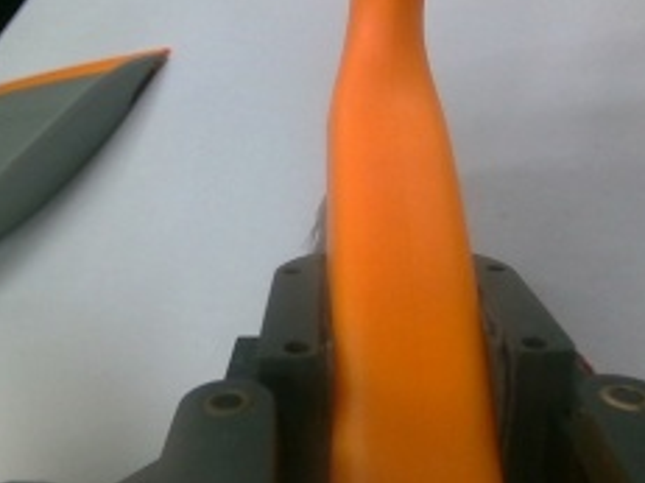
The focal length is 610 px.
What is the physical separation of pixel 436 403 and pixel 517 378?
0.01 meters

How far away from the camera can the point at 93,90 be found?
0.28 meters

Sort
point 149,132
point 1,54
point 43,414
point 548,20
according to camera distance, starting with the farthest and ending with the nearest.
point 1,54 > point 149,132 > point 43,414 > point 548,20

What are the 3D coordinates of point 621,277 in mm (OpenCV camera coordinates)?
(65, 8, 129)

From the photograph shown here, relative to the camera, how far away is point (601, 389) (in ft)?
0.23

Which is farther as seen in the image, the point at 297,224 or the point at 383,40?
the point at 297,224

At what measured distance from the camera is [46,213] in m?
0.29

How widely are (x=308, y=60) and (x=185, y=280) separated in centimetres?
10.0

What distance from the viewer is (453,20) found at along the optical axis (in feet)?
0.68

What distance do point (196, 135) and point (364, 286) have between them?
186 mm

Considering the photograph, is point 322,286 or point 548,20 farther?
point 548,20

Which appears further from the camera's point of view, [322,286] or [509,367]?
[322,286]

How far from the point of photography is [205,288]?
0.653 ft

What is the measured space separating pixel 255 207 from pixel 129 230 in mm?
64

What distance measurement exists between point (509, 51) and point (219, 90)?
0.13 m

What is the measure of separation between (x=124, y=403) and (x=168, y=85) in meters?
0.16

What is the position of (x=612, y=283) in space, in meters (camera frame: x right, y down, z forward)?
(0.063, 0.009, 0.130)

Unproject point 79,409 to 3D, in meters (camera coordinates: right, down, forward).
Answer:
(-0.080, 0.055, 0.199)

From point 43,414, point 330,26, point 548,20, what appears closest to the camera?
point 548,20

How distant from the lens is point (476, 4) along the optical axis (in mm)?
205

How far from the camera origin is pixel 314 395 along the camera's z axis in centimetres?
7.5

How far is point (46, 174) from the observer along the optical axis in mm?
280

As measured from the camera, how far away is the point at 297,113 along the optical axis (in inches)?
8.88
